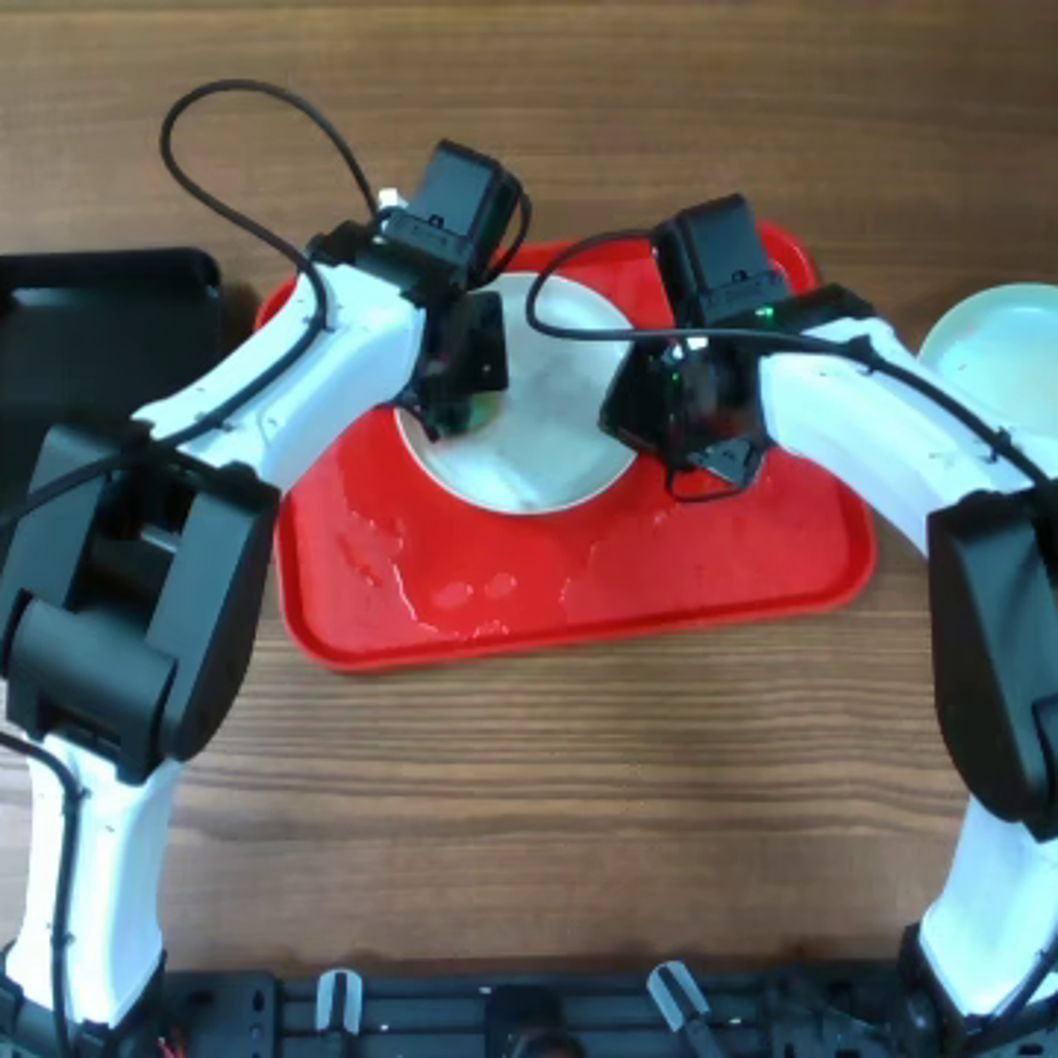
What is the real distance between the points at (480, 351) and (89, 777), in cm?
40.2
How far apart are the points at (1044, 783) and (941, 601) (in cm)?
7.5
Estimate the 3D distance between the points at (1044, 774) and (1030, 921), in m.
0.143
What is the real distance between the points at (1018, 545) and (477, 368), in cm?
43.4
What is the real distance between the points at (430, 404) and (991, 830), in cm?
43.7
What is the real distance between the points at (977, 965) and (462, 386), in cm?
44.4
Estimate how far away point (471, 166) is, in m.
0.736
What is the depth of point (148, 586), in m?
0.547
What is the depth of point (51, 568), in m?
0.520
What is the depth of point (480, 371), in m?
0.856
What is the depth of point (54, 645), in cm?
52.6
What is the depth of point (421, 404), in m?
0.864
